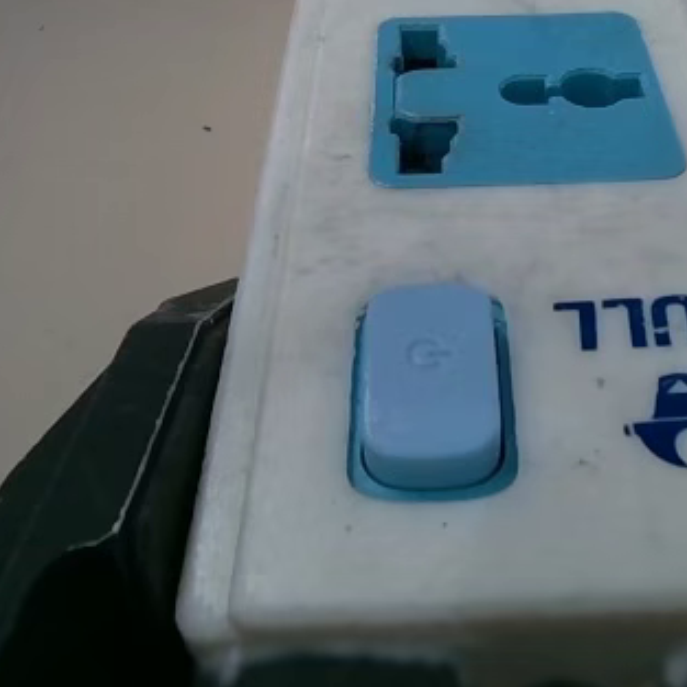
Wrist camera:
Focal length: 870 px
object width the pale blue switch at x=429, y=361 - 11 millimeters
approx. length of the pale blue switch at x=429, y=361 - 17 millimeters
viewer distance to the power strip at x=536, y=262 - 76 millimeters
